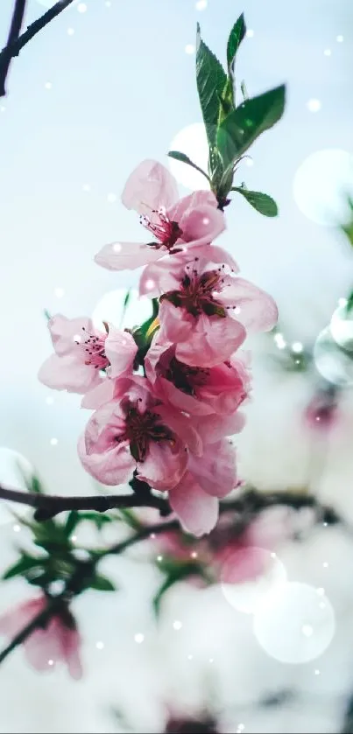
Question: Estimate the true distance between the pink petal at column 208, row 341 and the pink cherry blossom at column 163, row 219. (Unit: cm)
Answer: 4.2

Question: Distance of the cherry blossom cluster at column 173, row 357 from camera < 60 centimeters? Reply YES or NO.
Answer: YES

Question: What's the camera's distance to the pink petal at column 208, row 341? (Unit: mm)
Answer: 260

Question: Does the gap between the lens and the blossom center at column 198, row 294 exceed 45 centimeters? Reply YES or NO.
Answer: NO

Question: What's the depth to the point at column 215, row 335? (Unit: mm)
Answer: 262

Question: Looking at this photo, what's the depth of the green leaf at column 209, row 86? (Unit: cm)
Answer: 26.6

